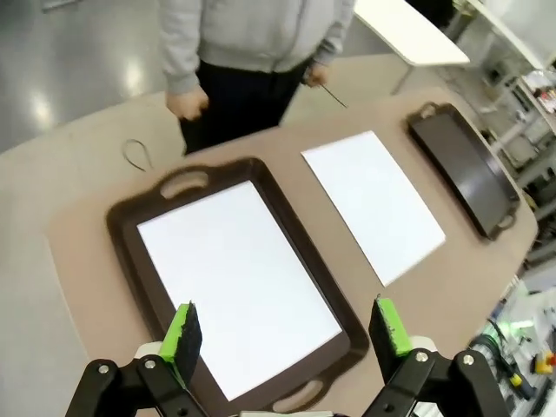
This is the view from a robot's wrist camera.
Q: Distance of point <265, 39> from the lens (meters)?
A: roughly 0.586 m
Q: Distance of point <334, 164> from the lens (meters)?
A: roughly 0.629 m
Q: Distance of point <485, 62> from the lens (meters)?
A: roughly 3.507 m
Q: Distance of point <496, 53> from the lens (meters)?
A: roughly 3.332 m
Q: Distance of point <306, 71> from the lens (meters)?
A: roughly 0.850 m
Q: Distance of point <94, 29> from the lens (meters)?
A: roughly 1.865 m
